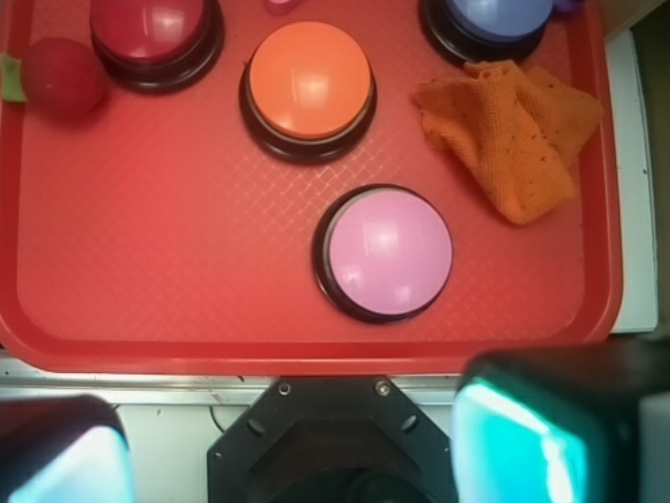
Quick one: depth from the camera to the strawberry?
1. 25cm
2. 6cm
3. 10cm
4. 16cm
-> 1.
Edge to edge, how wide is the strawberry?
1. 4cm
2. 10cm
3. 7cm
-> 1.
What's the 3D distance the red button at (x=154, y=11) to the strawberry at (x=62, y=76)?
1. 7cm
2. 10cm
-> 1.
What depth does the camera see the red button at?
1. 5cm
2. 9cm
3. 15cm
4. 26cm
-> 4.
